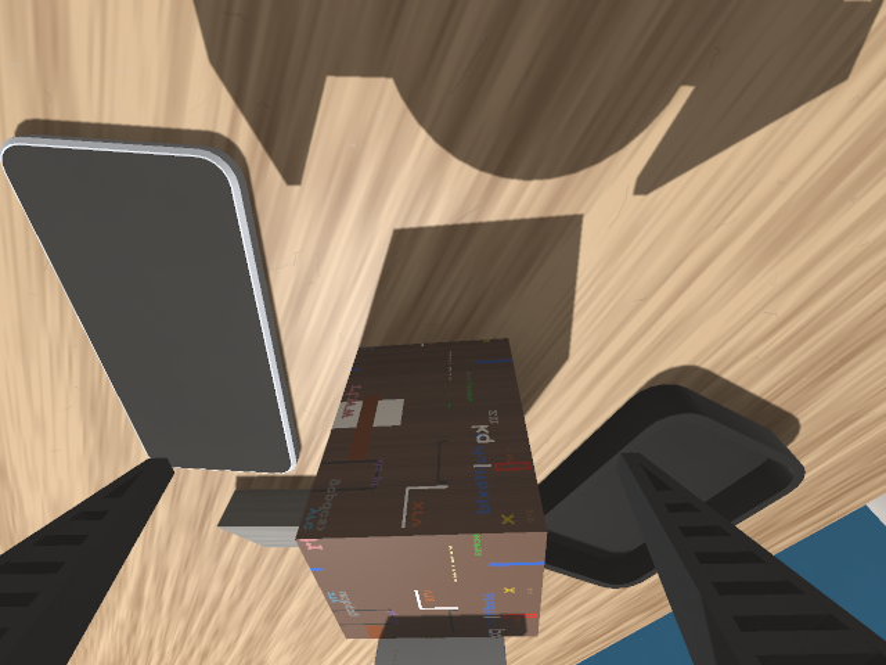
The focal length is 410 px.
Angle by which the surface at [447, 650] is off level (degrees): 78
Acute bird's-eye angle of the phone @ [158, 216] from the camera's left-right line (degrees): 87
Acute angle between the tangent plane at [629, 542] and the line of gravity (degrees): 89
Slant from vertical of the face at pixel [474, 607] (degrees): 90
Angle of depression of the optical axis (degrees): 57
